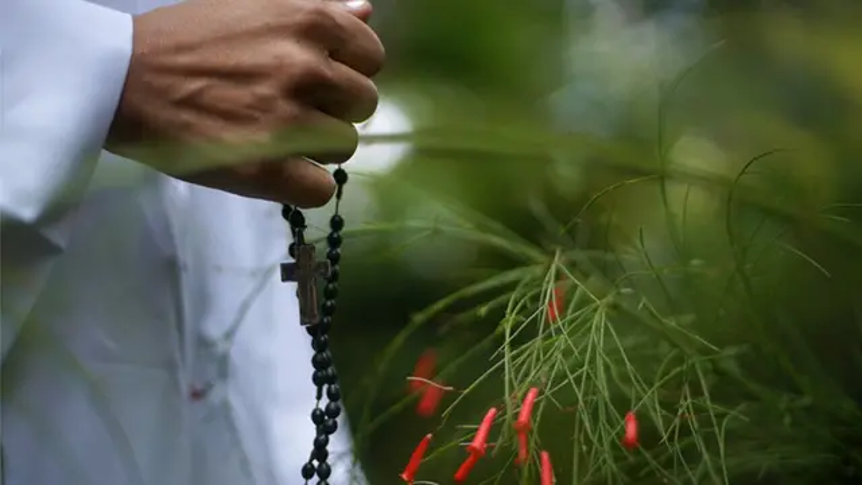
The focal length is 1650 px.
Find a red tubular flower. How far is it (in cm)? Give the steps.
Pixel: (525, 425)
Edges: (519, 464), (531, 388)
Size in pixels = sqrt((531 - 519)^2 + (464 - 388)^2) = 77 px
Physical size: about 2.7 cm
Distance = focal length * physical size / size in pixels = 1650 * 2.7 / 77 = 57.9 cm
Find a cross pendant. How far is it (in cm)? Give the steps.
Pixel: (306, 280)
Edges: (303, 244), (309, 324)
Size in pixels = sqrt((309 - 303)^2 + (324 - 244)^2) = 80 px
Physical size: about 3.4 cm
Distance = focal length * physical size / size in pixels = 1650 * 3.4 / 80 = 70.1 cm
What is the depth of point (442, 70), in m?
0.566
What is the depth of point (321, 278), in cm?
69.5
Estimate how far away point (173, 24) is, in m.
0.661
